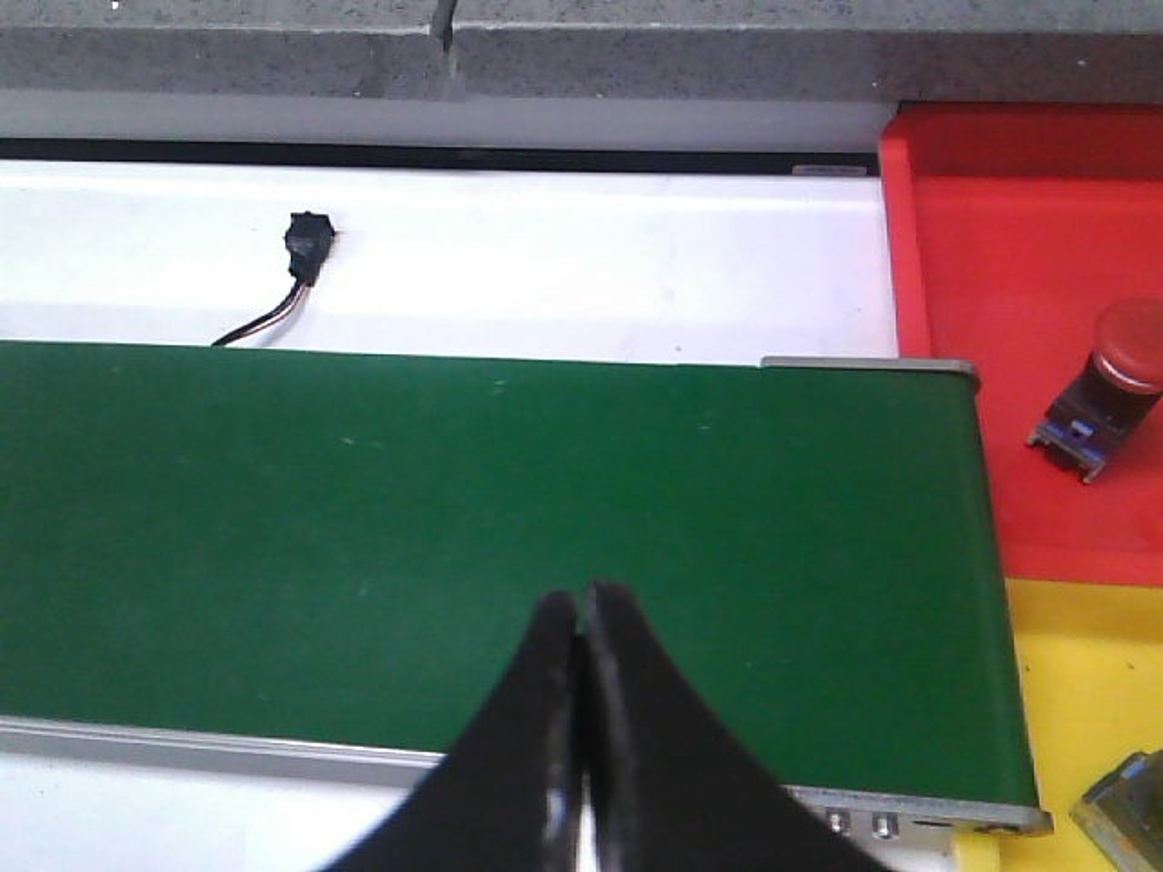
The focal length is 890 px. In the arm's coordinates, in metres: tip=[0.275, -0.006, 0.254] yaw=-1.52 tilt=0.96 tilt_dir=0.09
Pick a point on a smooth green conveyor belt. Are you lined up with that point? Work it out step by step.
Smooth green conveyor belt: pixel (260, 544)
Going straight down, the gripper lands at: (638, 864)
Offset right in the picture ≈ -0.127 m
Offset up in the picture ≈ 0.103 m
Picture right, in the arm's axes = (cos(yaw), sin(yaw)) = (cos(-1.52), sin(-1.52)) = (0.051, -0.999)
Picture up, in the arm's axes = (-sin(yaw), cos(yaw)) = (0.999, 0.051)
Move = offset right * picture right + offset up * picture up = -0.127 * (0.051, -0.999) + 0.103 * (0.999, 0.051) = (0.096, 0.132) m
New position = tip + move = (0.275, -0.006) + (0.096, 0.132) = (0.371, 0.126) m
Distance to move = sqrt(0.096^2 + 0.132^2) = 0.163 m
Lined up (within 0.02 m)? 0.163 >= 0.02, so no
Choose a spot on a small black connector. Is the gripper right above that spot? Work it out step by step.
Small black connector: pixel (309, 237)
Going straight down, the gripper lands at: (638, 864)
Offset right in the picture ≈ -0.157 m
Offset up in the picture ≈ 0.304 m
Picture right, in the arm's axes = (cos(yaw), sin(yaw)) = (cos(-1.52), sin(-1.52)) = (0.051, -0.999)
Picture up, in the arm's axes = (-sin(yaw), cos(yaw)) = (0.999, 0.051)
Move = offset right * picture right + offset up * picture up = -0.157 * (0.051, -0.999) + 0.304 * (0.999, 0.051) = (0.296, 0.172) m
New position = tip + move = (0.275, -0.006) + (0.296, 0.172) = (0.571, 0.166) m
Distance to move = sqrt(0.296^2 + 0.172^2) = 0.342 m
Lined up (within 0.02 m)? 0.342 >= 0.02, so no
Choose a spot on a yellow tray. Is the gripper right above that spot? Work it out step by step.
Yellow tray: pixel (1087, 636)
Going straight down, the gripper lands at: (638, 864)
Offset right in the picture ≈ 0.169 m
Offset up in the picture ≈ 0.081 m
Picture right, in the arm's axes = (cos(yaw), sin(yaw)) = (cos(-1.52), sin(-1.52)) = (0.051, -0.999)
Picture up, in the arm's axes = (-sin(yaw), cos(yaw)) = (0.999, 0.051)
Move = offset right * picture right + offset up * picture up = 0.169 * (0.051, -0.999) + 0.081 * (0.999, 0.051) = (0.090, -0.165) m
New position = tip + move = (0.275, -0.006) + (0.090, -0.165) = (0.365, -0.171) m
Distance to move = sqrt(0.090^2 + (-0.165)^2) = 0.188 m
Lined up (within 0.02 m)? 0.188 >= 0.02, so no
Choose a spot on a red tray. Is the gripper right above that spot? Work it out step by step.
Red tray: pixel (1023, 208)
Going straight down, the gripper lands at: (638, 864)
Offset right in the picture ≈ 0.205 m
Offset up in the picture ≈ 0.297 m
Picture right, in the arm's axes = (cos(yaw), sin(yaw)) = (cos(-1.52), sin(-1.52)) = (0.051, -0.999)
Picture up, in the arm's axes = (-sin(yaw), cos(yaw)) = (0.999, 0.051)
Move = offset right * picture right + offset up * picture up = 0.205 * (0.051, -0.999) + 0.297 * (0.999, 0.051) = (0.307, -0.190) m
New position = tip + move = (0.275, -0.006) + (0.307, -0.190) = (0.582, -0.196) m
Distance to move = sqrt(0.307^2 + (-0.190)^2) = 0.361 m
Lined up (within 0.02 m)? 0.361 >= 0.02, so no
